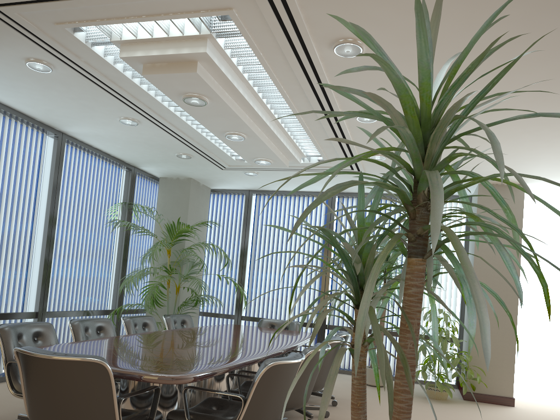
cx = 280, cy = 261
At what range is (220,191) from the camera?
348 inches

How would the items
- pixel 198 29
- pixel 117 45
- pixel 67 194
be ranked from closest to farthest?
pixel 198 29 < pixel 117 45 < pixel 67 194

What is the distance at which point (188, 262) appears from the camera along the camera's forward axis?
8182 mm

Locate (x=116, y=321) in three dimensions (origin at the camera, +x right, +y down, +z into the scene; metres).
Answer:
(-2.51, 0.92, 7.43)

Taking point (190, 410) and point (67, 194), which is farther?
point (67, 194)

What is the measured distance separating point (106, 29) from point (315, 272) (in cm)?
549

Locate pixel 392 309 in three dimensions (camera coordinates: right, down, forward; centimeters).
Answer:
(185, 79, 794)

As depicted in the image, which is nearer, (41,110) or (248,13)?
(248,13)

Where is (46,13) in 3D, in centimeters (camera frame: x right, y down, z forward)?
(-159, -169, 329)

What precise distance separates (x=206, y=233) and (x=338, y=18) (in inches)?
313

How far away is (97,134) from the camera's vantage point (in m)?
6.05

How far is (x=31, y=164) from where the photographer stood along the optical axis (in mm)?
5763

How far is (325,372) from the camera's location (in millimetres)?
4803

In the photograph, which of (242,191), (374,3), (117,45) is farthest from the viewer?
(242,191)

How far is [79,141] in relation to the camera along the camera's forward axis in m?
6.38

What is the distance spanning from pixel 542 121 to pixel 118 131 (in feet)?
15.1

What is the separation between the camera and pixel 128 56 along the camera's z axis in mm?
3600

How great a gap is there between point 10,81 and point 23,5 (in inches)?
63.4

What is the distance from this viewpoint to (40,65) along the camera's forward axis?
4.06 m

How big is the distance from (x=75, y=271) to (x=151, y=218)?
206cm

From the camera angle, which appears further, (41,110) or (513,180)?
(513,180)

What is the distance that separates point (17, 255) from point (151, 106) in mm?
2475

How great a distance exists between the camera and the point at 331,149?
5.80 metres
